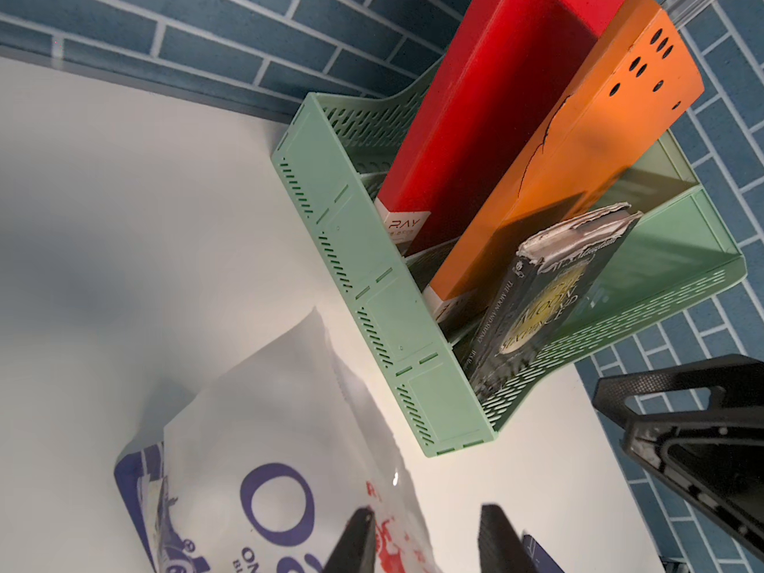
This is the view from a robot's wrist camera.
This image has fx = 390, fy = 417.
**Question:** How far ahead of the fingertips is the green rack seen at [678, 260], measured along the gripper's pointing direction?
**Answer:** Estimated 13.2 inches.

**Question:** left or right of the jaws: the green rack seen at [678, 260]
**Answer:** Right for the green rack seen at [678, 260].

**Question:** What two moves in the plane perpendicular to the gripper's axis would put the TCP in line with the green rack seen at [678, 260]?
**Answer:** Move 10.9 inches to the right and 3.0 inches down.

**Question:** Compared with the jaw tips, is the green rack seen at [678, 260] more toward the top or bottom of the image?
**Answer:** The green rack seen at [678, 260] is nearer the top of the image than the jaw tips.

